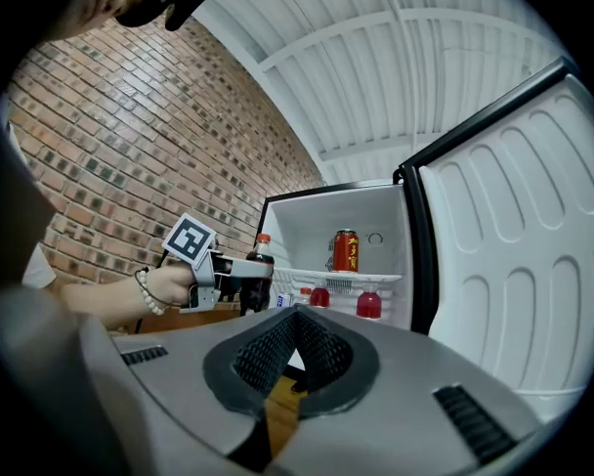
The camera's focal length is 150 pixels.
### So how far away from us is the spot at column 407, row 116 in this picture? I need it in mm. No need to be exact.
1148 millimetres

### 200 millimetres — is the spot at column 387, row 331 closer than that to the camera? True or false?
True

### What's the distance to the spot at column 382, row 215 from the camera position? I need it in mm. No need to be exact.
395 millimetres

### How far do you reckon the spot at column 382, row 215 is from the spot at column 348, row 262? I need it in mm. No need to be exact.
184 millimetres

### Which has the larger depth value, the spot at column 345, row 334 or the spot at column 403, row 180?
The spot at column 403, row 180

